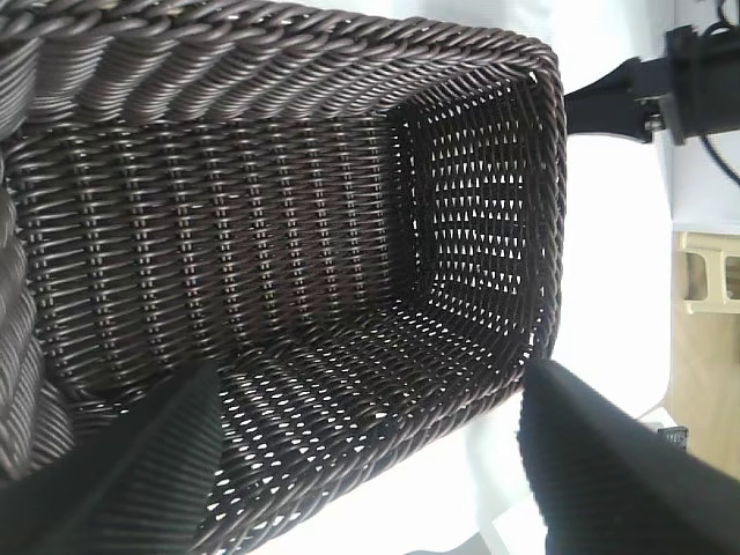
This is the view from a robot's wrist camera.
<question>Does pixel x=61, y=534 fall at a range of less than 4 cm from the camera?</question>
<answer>No</answer>
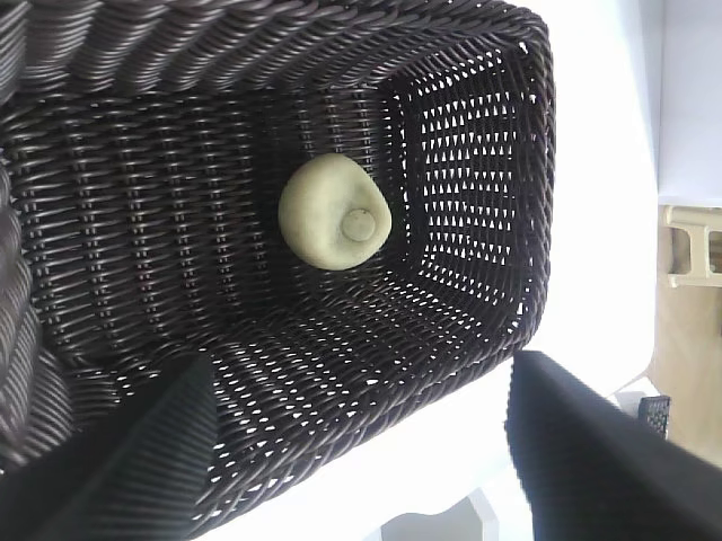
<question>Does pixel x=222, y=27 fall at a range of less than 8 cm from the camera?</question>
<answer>No</answer>
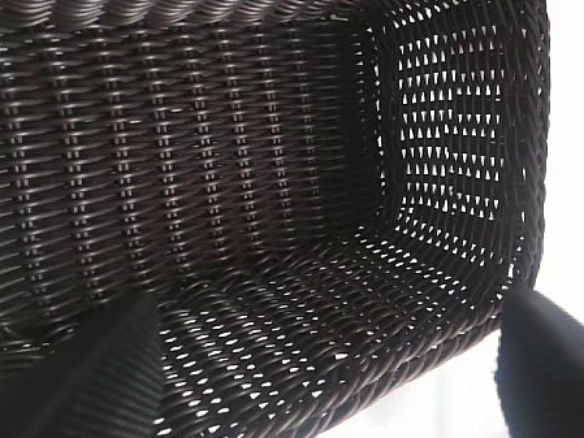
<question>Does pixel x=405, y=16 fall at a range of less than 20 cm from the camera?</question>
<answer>No</answer>
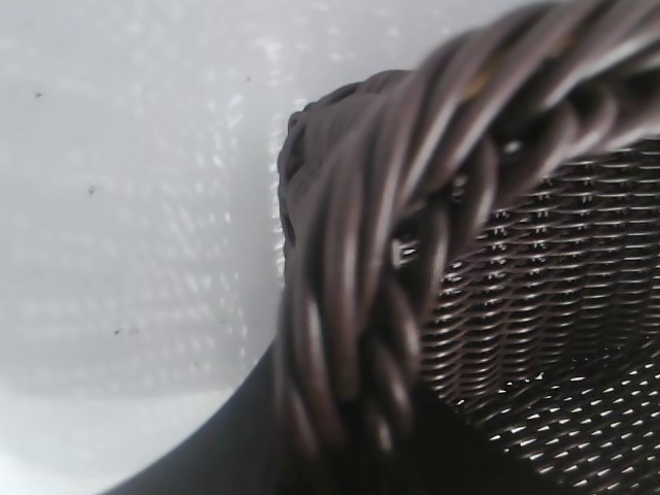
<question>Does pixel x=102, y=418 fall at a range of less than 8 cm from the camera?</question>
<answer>No</answer>
